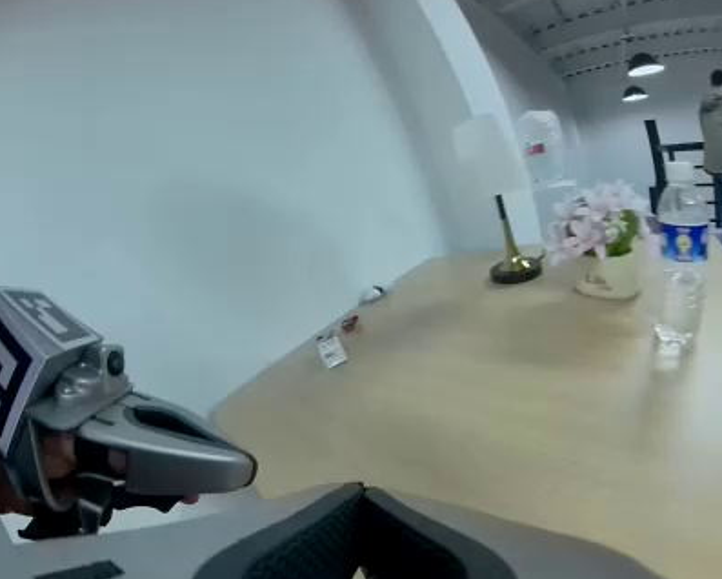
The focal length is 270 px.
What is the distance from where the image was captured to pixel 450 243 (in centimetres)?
129.3

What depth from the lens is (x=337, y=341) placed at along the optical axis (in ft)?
1.908

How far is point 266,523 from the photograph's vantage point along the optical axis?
5.6 cm

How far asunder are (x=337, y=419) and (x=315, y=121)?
3.092ft

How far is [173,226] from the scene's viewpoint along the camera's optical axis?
0.622 metres

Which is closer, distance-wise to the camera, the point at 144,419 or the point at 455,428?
the point at 144,419

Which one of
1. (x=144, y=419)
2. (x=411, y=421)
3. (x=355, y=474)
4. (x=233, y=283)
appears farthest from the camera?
(x=233, y=283)

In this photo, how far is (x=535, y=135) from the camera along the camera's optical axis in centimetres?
145.1

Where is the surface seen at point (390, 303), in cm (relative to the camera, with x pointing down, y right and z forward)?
(4.0, 8.7, 82.3)

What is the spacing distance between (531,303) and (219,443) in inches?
21.91

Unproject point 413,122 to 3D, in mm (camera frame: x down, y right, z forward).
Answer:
(-784, 237, 1214)

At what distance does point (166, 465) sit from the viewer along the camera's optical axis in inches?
4.24

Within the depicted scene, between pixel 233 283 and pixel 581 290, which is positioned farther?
pixel 233 283

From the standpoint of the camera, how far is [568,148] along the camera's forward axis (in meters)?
3.355

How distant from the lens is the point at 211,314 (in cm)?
65.8

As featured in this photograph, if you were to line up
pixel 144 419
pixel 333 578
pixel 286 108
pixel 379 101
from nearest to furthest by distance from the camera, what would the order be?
pixel 333 578, pixel 144 419, pixel 286 108, pixel 379 101

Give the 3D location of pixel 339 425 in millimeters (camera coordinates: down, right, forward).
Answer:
(204, -34, 377)

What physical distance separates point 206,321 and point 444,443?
2.066 feet

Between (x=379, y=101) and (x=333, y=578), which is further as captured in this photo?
(x=379, y=101)

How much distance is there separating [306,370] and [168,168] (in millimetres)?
632

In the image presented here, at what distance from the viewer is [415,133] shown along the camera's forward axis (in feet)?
3.980

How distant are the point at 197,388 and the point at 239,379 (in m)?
0.113

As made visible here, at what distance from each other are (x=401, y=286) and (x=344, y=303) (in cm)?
20.0
